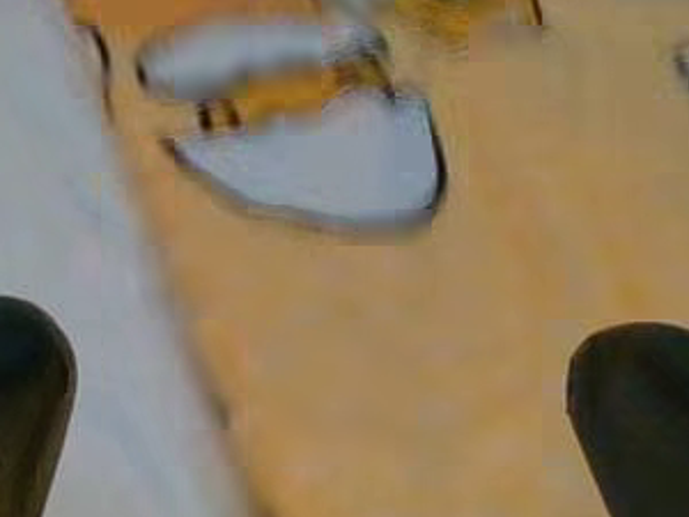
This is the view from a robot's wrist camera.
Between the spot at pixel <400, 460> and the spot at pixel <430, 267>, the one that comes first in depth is the spot at pixel <400, 460>.
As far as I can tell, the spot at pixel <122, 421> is three hundred seventeen millimetres from the camera.
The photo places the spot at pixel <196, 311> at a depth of three hundred sixty-five millimetres.
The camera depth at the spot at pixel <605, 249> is three hundred ninety-five millimetres.
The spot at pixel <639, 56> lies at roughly five hundred fifty-one millimetres from the camera.
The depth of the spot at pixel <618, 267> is three hundred eighty-five millimetres.
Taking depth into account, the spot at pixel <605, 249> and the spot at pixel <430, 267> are seventy-two millimetres apart.
